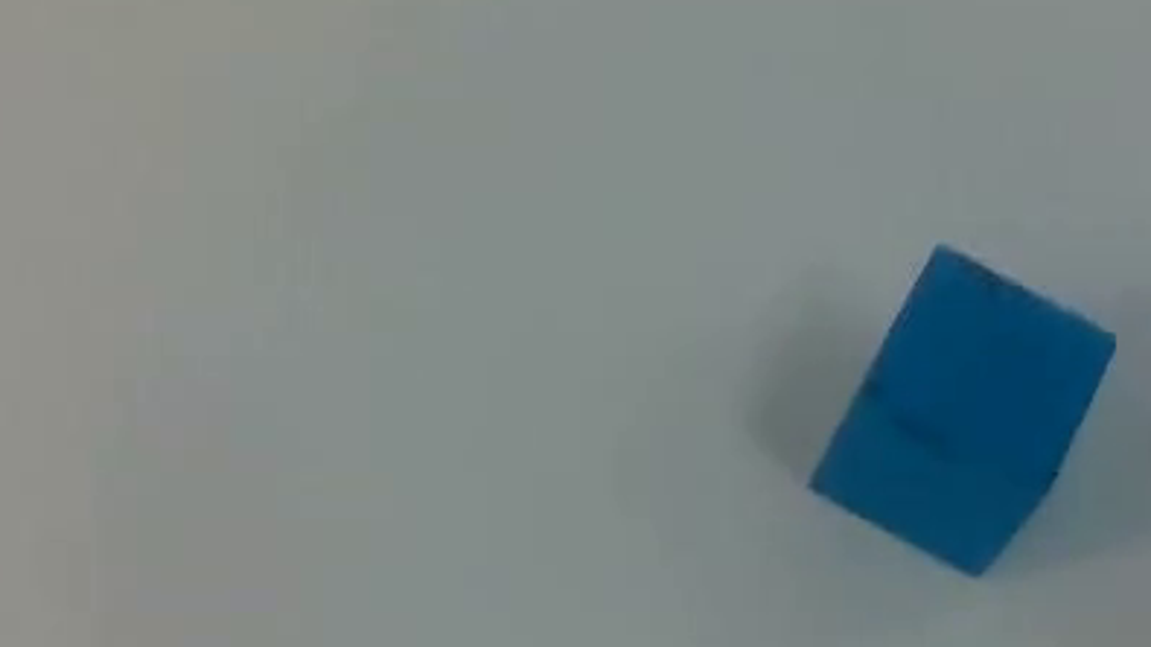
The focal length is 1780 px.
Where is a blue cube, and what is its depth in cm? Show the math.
Pixel: (963, 412)
Opposite edges: (900, 536), (1032, 293)
Size in pixels = √((1032 - 900)² + (536 - 293)²) = 277 px
Real size ≈ 6.7 cm
Depth = focal length · real size / size in pixels = 1780 · 6.7 / 277 = 43.1 cm
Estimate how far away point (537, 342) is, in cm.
45.7
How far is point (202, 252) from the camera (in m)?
0.453
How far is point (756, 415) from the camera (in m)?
0.458
